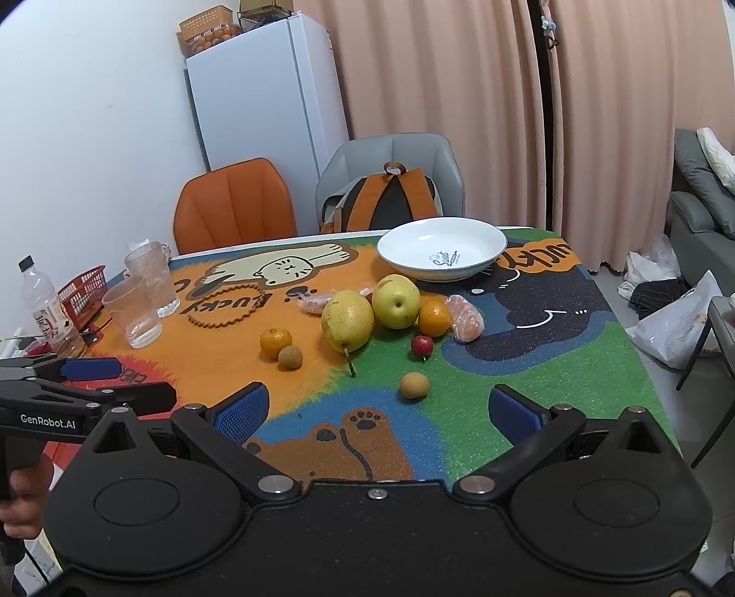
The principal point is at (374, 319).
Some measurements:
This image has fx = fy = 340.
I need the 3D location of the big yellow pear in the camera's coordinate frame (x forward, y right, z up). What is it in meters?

[0.364, -0.031, -0.018]

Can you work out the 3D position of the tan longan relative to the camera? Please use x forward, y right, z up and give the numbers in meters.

[0.311, 0.036, -0.075]

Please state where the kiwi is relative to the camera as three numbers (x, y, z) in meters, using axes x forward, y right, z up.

[0.374, -0.096, -0.061]

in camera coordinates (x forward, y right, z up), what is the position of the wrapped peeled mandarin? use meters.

[0.381, 0.101, -0.017]

